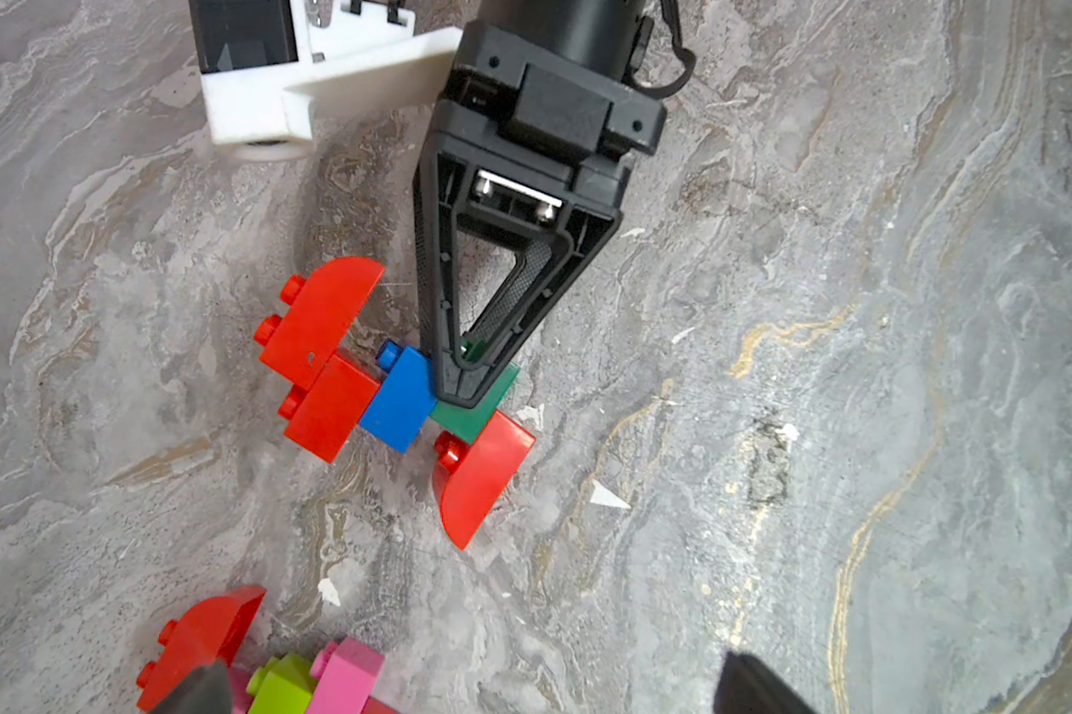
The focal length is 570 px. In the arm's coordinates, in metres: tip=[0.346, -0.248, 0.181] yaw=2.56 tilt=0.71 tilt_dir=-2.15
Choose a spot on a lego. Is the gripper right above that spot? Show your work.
Lego: at (397, 400)
Spot straight below the gripper: (476, 578)
Gap right in the picture ≈ -0.027 m
Gap up in the picture ≈ 0.063 m
Picture right, in the arm's axes = (cos(yaw), sin(yaw)) = (cos(2.56), sin(2.56)) = (-0.836, 0.549)
Picture up, in the arm's axes = (-sin(yaw), cos(yaw)) = (-0.549, -0.836)
Move = gap right · picture right + gap up · picture up = -0.027 · (-0.836, 0.549) + 0.063 · (-0.549, -0.836) = (-0.012, -0.067) m
New position = tip + move = (0.346, -0.248) + (-0.012, -0.067) = (0.334, -0.315) m
Length of the move = √((-0.012)² + (-0.067)²) = 0.068 m
Lined up (within 0.02 m)? 0.068 ≥ 0.02, so no
